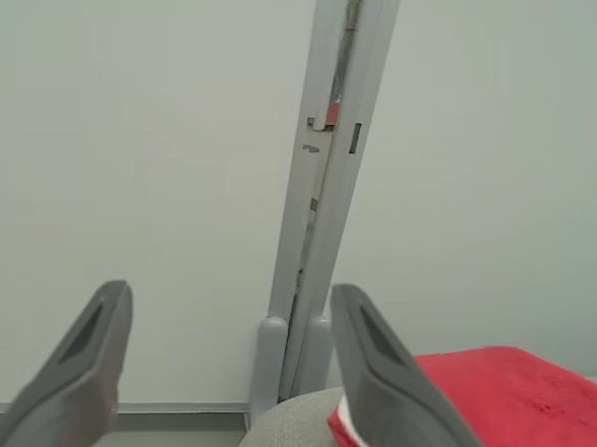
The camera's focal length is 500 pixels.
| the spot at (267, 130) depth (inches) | 22.2 |
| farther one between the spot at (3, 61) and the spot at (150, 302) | spot at (150, 302) |
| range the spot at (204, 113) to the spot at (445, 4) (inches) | 10.7 |
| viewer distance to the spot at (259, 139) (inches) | 22.3 |
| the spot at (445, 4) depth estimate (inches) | 21.9 |
